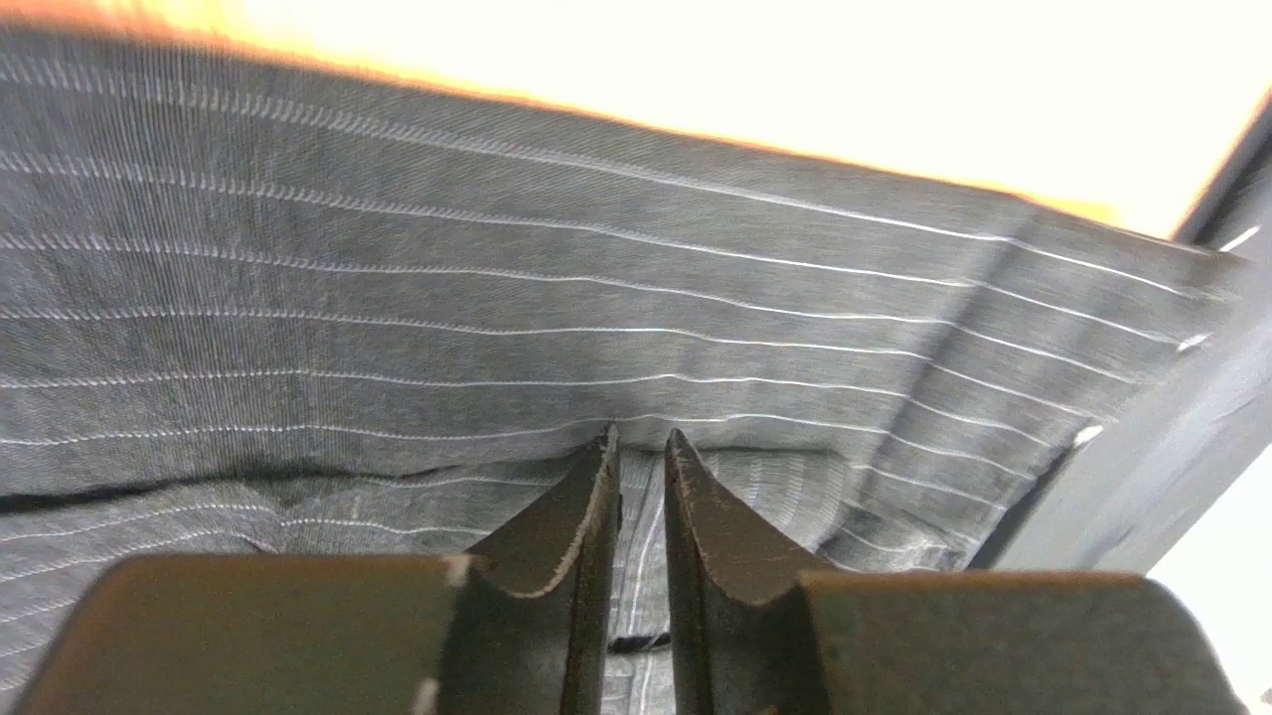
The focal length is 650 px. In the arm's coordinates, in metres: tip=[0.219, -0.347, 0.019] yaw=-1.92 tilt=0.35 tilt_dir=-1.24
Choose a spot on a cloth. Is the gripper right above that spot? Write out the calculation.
Cloth: at (360, 281)
Going straight down, the gripper lands at: (641, 445)
Gap right in the picture ≈ -0.049 m
Gap up in the picture ≈ 0.052 m
Picture right, in the arm's axes = (cos(yaw), sin(yaw)) = (cos(-1.92), sin(-1.92)) = (-0.342, -0.940)
Picture up, in the arm's axes = (-sin(yaw), cos(yaw)) = (0.940, -0.342)
Move = gap right × picture right + gap up × picture up = -0.049 × (-0.342, -0.940) + 0.052 × (0.940, -0.342) = (0.066, 0.028) m
Target = tip + move = (0.219, -0.347) + (0.066, 0.028) = (0.285, -0.319) m
Distance to move = √(0.066² + 0.028²) = 0.072 m
Lined up (within 0.02 m)? 0.072 ≥ 0.02, so no
